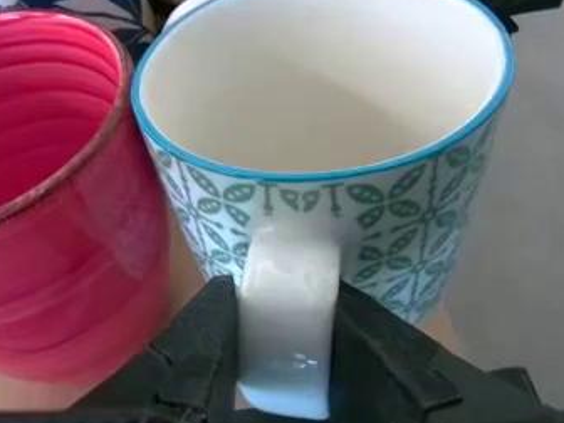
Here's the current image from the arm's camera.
Operator: What's the distance to point <61, 47> from the camera position? A rough figure will do.
Robot: 15 cm
Operator: What's the distance to point <502, 328> from the camera position? A rough figure will do.
Robot: 117 cm
Operator: What's the distance to point <553, 255> from the camera position? A rough figure will do.
Robot: 128 cm
